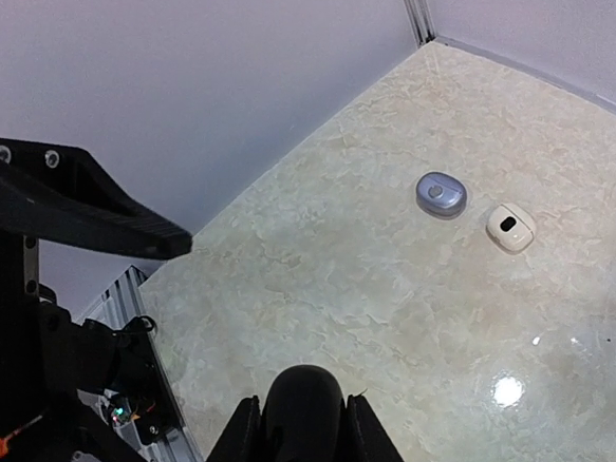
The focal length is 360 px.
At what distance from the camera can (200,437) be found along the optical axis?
0.375 m

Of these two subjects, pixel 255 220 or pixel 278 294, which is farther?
pixel 255 220

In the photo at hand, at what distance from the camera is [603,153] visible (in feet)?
1.132

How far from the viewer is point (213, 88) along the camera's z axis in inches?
19.59

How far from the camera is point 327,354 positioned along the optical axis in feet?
1.231

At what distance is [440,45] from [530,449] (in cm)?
64.0

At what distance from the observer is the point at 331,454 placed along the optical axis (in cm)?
7.0

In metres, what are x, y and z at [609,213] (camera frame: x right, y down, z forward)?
(0.343, -0.019, 0.311)

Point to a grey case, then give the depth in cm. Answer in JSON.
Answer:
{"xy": [442, 195], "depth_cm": 39.2}

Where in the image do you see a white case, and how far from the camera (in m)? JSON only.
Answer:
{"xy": [508, 228], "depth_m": 0.339}

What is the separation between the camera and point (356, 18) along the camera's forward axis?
556 millimetres

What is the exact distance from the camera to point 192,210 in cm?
59.2

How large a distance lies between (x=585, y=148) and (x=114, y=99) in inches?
24.85

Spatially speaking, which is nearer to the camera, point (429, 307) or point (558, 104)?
point (429, 307)

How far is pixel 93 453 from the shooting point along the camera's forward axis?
116 mm

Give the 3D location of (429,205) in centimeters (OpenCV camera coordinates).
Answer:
(14.1, -3.0, 40.2)

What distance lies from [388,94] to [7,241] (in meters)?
0.569

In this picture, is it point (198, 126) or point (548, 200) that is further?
point (198, 126)

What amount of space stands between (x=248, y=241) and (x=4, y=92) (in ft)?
1.334
